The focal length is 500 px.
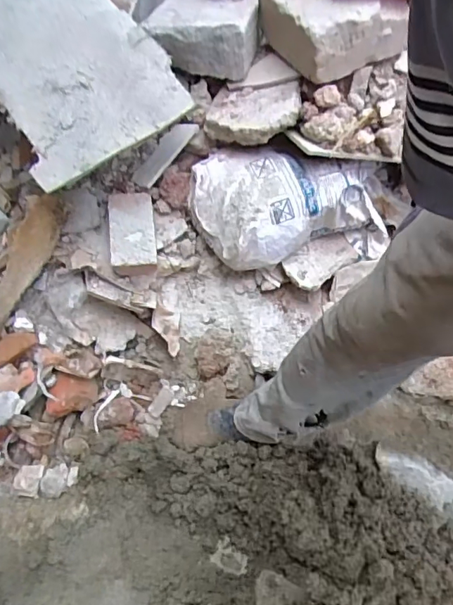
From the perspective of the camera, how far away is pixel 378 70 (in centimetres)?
92.0

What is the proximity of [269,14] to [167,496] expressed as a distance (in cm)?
91.5

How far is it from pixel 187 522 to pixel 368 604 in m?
0.391

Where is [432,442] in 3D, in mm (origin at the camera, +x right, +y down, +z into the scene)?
(410, 278, 992)

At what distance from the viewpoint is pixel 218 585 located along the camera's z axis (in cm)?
85.3

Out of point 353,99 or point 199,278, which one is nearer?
point 353,99

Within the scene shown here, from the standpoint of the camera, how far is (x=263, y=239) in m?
0.932

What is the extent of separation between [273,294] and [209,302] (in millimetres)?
133

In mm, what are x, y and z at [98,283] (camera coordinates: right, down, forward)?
(-236, -35, 923)

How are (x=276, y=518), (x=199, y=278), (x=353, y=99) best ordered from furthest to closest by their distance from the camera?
(x=199, y=278) > (x=353, y=99) > (x=276, y=518)

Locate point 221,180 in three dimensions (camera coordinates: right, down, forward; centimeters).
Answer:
(-1.0, -23.0, 94.9)

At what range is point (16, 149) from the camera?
1004 millimetres

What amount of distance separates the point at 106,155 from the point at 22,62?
0.735ft

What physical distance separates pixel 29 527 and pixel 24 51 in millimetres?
819

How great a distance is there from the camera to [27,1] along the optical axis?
34.52 inches

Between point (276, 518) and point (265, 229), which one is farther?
point (265, 229)

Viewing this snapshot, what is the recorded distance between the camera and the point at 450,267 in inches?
20.91

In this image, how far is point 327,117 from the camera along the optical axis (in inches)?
35.38

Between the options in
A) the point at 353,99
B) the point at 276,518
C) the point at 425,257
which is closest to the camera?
the point at 425,257

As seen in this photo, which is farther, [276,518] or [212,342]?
[212,342]

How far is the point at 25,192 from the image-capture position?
997mm

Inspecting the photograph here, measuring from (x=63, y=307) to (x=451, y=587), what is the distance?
79.7 centimetres

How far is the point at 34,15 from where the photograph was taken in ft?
2.866
